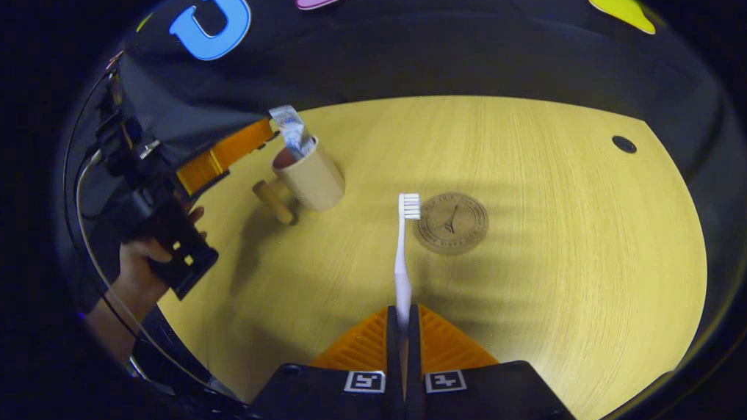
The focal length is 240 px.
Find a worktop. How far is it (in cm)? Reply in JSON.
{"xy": [546, 267], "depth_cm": 21.3}
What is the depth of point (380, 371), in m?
0.071
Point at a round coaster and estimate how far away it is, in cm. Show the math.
Position in the image: (452, 223)
Opposite edges: (417, 223), (488, 223)
Apparent span = 488 - 417 = 71 px
True span ≈ 8.9 cm
Depth = focal length × true span / apparent span = 240 × 8.9 / 71 = 30.1 cm
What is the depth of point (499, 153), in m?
0.340
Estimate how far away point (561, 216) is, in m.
0.244
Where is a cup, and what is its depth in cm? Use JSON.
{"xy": [311, 175], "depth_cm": 30.5}
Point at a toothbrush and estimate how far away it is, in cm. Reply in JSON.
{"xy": [402, 288], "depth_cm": 14.5}
